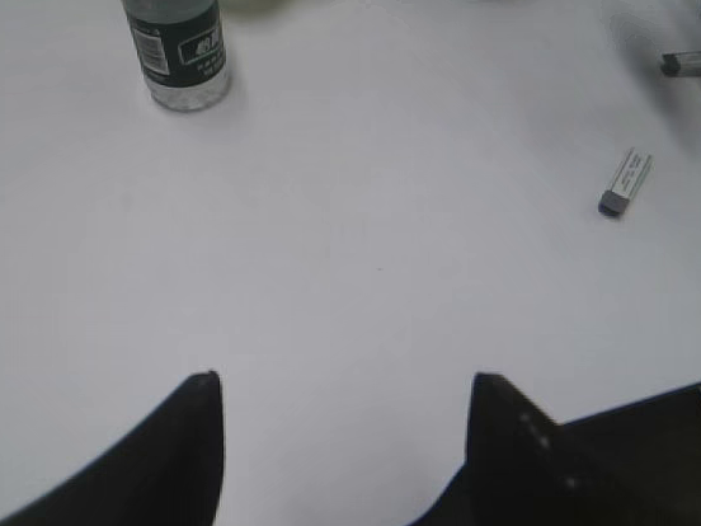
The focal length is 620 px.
Would the bottle seen at [170, 3] have to move rightward in the picture to reach its centre?
(a) yes
(b) no
=> a
If the camera rolled a half turn around its lens axis, which side of the image would the bottle seen at [170, 3] be on, right or left?
(a) left
(b) right
=> b
